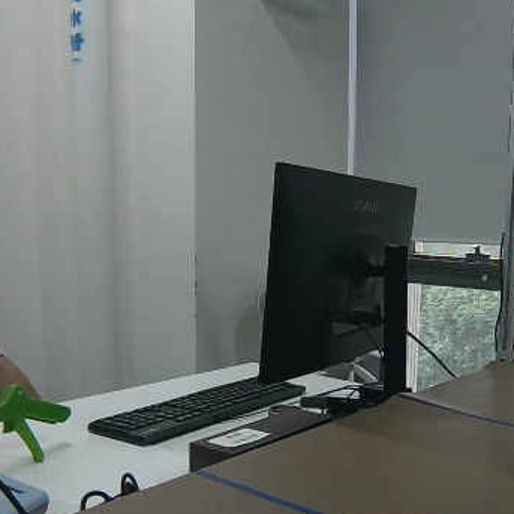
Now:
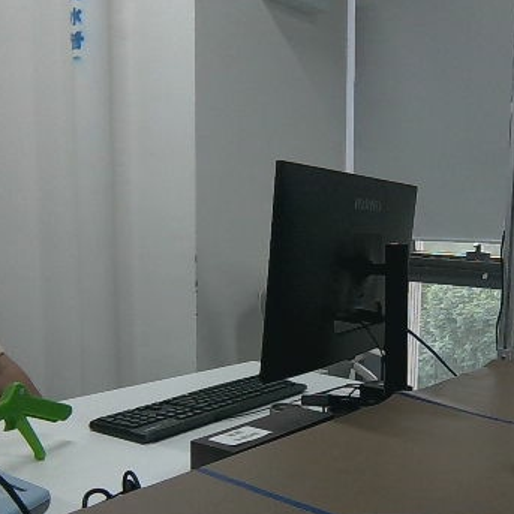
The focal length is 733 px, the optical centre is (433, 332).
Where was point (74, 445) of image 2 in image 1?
[72, 447]
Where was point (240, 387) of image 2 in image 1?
[239, 389]
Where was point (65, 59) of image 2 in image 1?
[64, 60]
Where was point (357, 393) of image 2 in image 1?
[356, 395]
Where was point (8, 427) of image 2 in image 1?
[6, 429]
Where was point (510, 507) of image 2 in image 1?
[509, 510]
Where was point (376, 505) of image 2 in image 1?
[375, 508]
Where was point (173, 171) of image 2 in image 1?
[172, 172]
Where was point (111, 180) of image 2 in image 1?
[111, 181]
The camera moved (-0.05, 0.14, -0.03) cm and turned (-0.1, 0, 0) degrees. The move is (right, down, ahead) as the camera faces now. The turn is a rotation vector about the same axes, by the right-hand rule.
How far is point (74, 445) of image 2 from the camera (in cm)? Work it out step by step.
Same point in image 1: (72, 447)
Lens distortion: small
Without the rotation = (72, 447) rotated by (0.1, 0, 0) degrees = (72, 446)
Disparity in x = 72 - 74 = -2 px, too small to triangulate
Depth by eye ≈ 114.2 cm
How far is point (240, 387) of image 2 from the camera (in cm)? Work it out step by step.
Same point in image 1: (239, 389)
Lens distortion: small
Without the rotation = (239, 389) rotated by (0.1, 0, 0) degrees = (239, 388)
Disparity in x = 239 - 240 = -1 px, too small to triangulate
Depth by eye ≈ 151.7 cm
